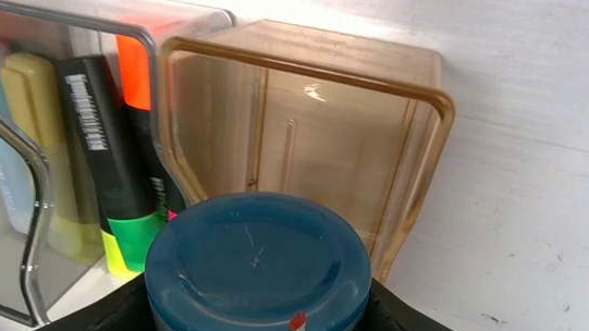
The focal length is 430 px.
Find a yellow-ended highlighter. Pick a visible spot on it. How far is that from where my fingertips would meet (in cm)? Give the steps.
Where the fingertips would meet: at (258, 278), depth ≈ 14.9 cm
Yellow-ended highlighter: at (28, 77), depth ≈ 19.6 cm
Ahead = object depth − fingertip depth = 19.6 − 14.9 = 4.7 cm
Right of the fingertips ≈ -10.9 cm
Down from the fingertips ≈ -8.8 cm
Straight-line distance = √(ahead² + right² + down²) = √(4.7² + (-10.9)² + (-8.8)²) = 14.8 cm
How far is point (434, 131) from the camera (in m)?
0.10
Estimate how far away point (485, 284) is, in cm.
19.8
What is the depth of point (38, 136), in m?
0.21
